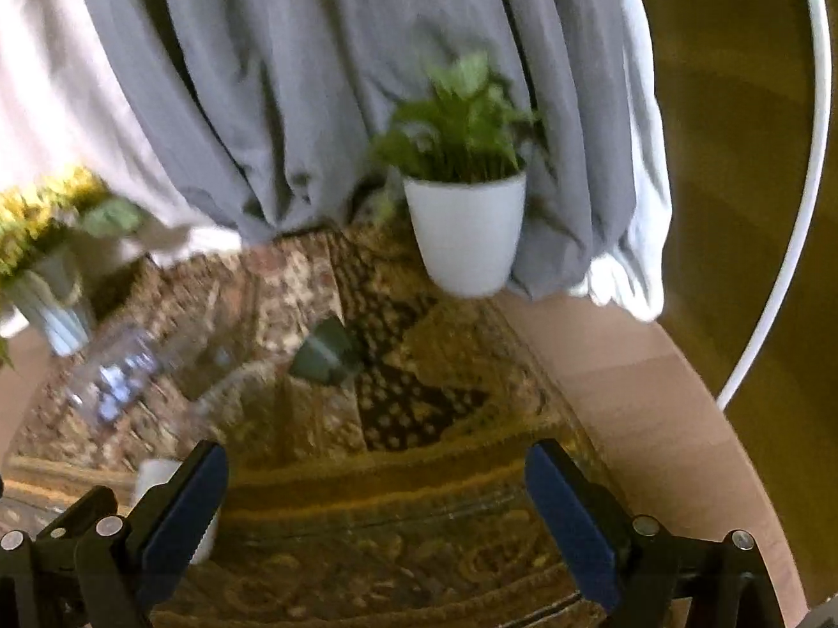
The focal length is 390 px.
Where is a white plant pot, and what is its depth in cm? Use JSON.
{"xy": [467, 228], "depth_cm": 39.5}
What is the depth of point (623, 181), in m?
0.337
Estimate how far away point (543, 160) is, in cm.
38.3
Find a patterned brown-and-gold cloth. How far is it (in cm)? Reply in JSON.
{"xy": [386, 576], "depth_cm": 23.4}
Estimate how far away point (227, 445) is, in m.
0.337
